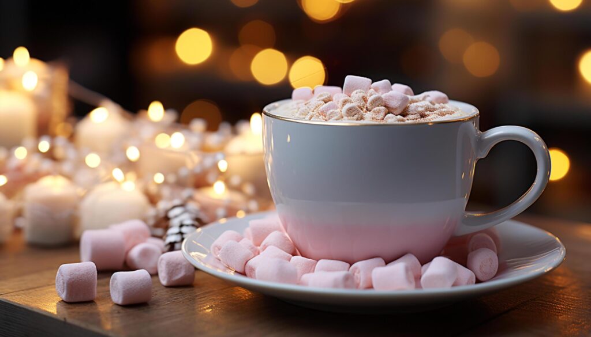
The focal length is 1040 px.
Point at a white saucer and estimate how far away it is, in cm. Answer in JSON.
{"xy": [513, 271], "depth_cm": 46.6}
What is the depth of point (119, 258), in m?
0.518
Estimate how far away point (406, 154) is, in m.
0.443
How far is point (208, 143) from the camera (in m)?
0.668
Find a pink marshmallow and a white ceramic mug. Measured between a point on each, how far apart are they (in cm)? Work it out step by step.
Pink marshmallow: at (329, 280), depth ≈ 43.0 cm
White ceramic mug: at (384, 182), depth ≈ 44.4 cm
Difference across the image ≈ 4.6 cm
Depth difference = 44.4 − 43.0 = 1.4 cm
Total distance = √(difference across the image² + depth difference²) = √(4.6² + 1.4²) = 4.8 cm
